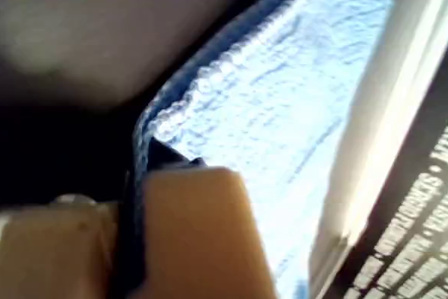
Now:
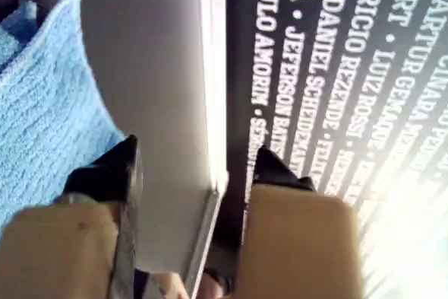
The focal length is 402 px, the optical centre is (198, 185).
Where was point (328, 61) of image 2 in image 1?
out of view
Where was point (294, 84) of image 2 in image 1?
out of view
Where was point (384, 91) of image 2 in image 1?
out of view
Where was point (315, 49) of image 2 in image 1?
out of view
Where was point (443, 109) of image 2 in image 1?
out of view
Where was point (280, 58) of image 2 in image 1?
out of view
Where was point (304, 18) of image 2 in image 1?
out of view
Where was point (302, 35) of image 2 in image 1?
out of view
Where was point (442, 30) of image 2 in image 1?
out of view
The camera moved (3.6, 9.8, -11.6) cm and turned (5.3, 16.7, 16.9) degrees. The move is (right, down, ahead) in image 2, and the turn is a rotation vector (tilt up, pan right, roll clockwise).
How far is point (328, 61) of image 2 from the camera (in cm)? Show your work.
In image 1: out of view, so can't triangulate
Depth ≈ 62.0 cm
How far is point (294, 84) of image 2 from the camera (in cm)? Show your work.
In image 1: out of view, so can't triangulate
Depth ≈ 67.5 cm
